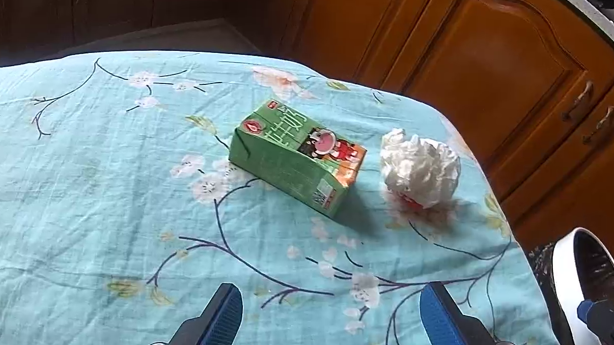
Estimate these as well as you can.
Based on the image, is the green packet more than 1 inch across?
yes

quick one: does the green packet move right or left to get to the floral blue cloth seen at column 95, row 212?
left

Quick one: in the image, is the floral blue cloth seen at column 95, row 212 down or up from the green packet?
down

